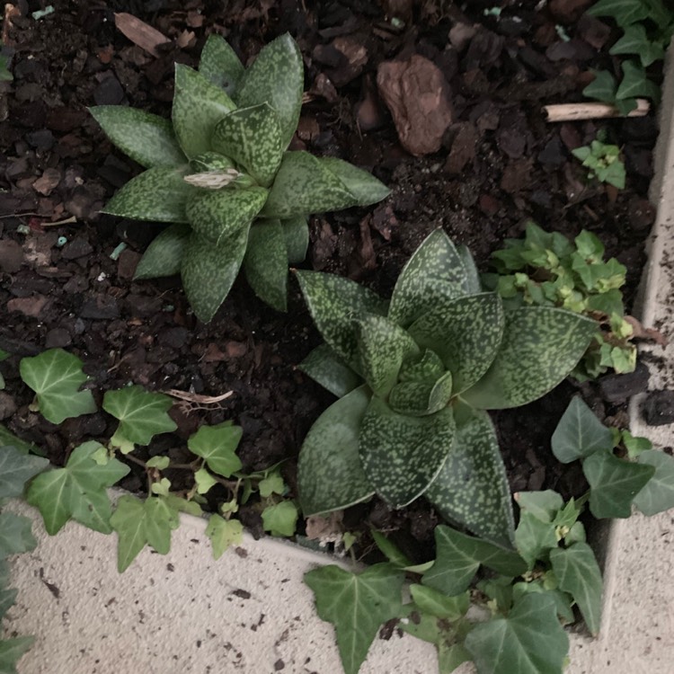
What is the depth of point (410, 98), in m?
0.579
